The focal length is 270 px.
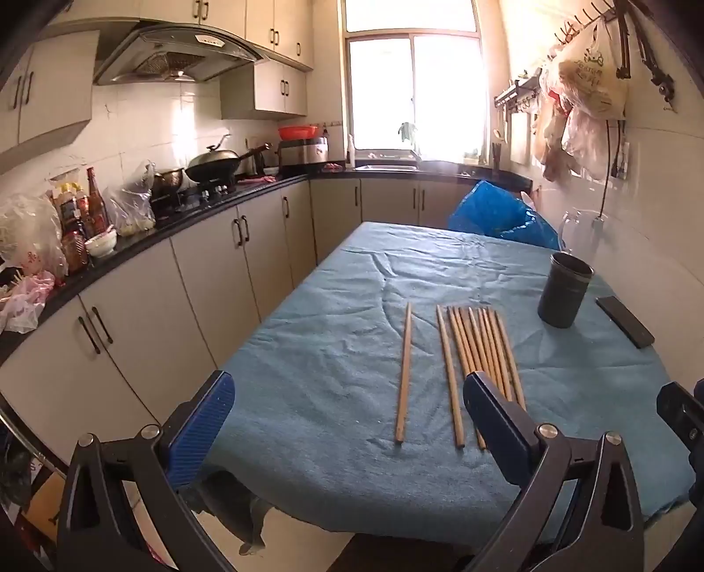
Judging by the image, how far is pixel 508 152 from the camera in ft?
5.060

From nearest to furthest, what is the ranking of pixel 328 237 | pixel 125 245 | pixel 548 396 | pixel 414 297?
pixel 548 396 → pixel 414 297 → pixel 125 245 → pixel 328 237

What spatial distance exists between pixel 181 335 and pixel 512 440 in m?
1.069

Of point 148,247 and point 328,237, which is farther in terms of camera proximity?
point 328,237

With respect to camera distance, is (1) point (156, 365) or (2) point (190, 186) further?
(2) point (190, 186)

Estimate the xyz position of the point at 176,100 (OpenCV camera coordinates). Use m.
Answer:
(-1.003, -1.127, 1.014)

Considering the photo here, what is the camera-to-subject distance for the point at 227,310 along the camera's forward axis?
3.728ft

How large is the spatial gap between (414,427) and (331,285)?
11.44 inches

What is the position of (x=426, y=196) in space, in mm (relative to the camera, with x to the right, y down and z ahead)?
(470, -600, 1534)

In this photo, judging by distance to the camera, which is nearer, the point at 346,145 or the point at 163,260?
the point at 163,260

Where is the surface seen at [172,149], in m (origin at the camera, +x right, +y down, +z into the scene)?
(-1.010, -0.828, 1.132)

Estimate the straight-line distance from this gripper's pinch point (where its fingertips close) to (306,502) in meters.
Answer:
0.144

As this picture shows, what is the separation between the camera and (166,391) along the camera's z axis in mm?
803

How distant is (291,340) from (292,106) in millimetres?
2071

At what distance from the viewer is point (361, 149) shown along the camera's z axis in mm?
2094

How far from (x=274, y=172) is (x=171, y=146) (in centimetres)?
76.2

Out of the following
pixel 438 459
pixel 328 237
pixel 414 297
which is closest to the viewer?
pixel 438 459

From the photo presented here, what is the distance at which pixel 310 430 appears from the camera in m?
0.229

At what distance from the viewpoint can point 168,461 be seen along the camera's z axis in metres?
0.054

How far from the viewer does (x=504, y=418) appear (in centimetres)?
7.4

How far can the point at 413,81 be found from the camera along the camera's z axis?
1.633 meters

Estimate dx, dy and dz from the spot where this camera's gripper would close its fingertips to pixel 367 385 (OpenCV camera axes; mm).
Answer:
(19, 63, 147)

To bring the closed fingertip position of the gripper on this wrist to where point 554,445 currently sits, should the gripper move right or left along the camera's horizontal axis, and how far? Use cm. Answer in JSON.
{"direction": "right", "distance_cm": 6.1}

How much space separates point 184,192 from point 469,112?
2.117m

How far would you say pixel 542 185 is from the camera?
1.091m

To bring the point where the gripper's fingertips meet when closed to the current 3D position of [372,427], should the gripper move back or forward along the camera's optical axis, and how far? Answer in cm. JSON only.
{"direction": "forward", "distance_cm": 9.9}

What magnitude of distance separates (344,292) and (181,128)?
154.5 cm
